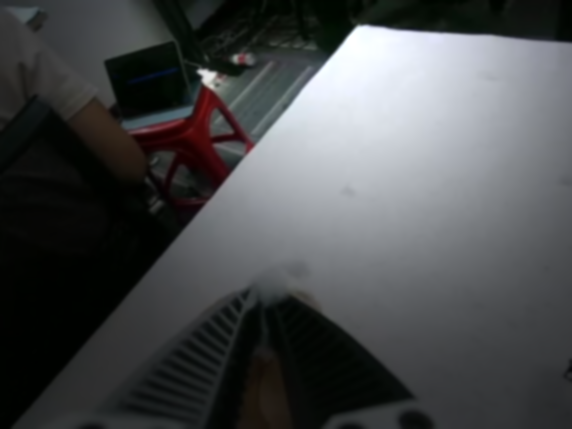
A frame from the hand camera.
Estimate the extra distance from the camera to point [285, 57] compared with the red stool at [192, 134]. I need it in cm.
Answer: approx. 85.0cm
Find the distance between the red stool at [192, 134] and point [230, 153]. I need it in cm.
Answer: approx. 46.1cm
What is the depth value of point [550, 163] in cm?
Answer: approx. 40.2cm
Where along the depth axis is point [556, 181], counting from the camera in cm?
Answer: approx. 39.0cm
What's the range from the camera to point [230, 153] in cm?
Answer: approx. 166.5cm
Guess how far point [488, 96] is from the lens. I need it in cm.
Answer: approx. 47.6cm
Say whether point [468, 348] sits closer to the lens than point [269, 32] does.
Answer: yes
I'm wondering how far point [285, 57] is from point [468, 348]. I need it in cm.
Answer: approx. 195.5cm
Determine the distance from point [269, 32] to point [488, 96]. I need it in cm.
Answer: approx. 200.1cm
